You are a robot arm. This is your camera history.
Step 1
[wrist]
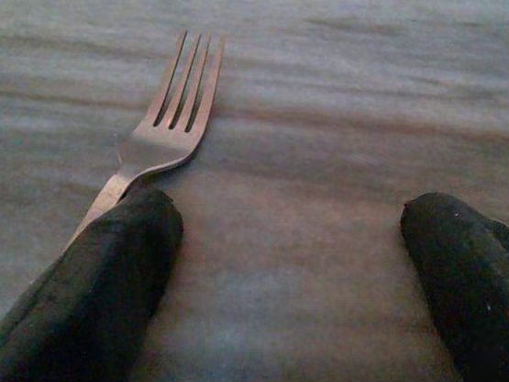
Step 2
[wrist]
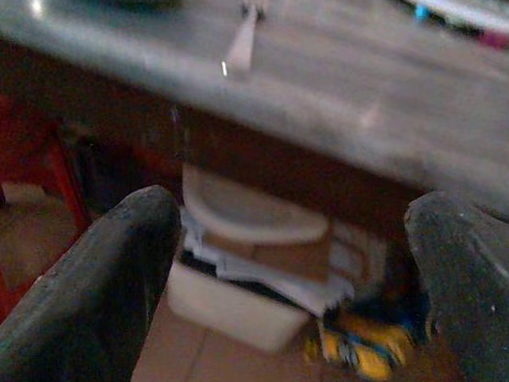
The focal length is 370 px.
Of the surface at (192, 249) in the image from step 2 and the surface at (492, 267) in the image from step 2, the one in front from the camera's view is the surface at (492, 267) in the image from step 2.
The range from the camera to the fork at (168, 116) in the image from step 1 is 12.4 centimeters.
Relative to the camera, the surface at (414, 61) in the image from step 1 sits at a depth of 14.5 centimeters.
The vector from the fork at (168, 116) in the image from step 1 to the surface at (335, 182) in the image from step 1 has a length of 5.9 centimeters.
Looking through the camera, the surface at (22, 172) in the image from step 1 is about 11.0 centimeters away.
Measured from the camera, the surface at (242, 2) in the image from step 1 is 17.7 centimeters away.
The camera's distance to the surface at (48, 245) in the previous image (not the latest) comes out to 9.6 centimeters.
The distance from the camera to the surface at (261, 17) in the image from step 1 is 16.7 centimeters.
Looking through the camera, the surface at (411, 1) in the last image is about 55.9 centimeters away.
